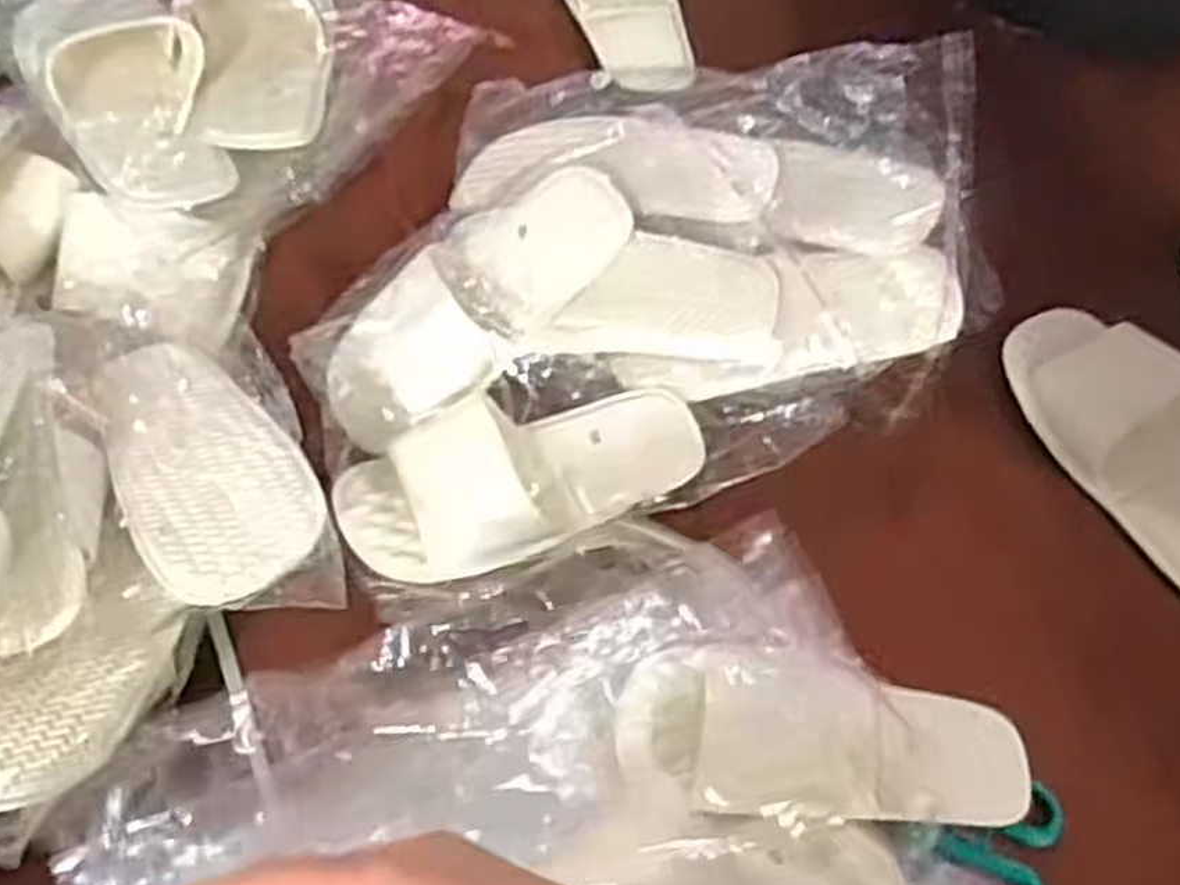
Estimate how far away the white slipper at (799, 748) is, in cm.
58.5
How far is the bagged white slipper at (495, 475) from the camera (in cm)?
67.8
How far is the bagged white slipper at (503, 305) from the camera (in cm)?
70.4
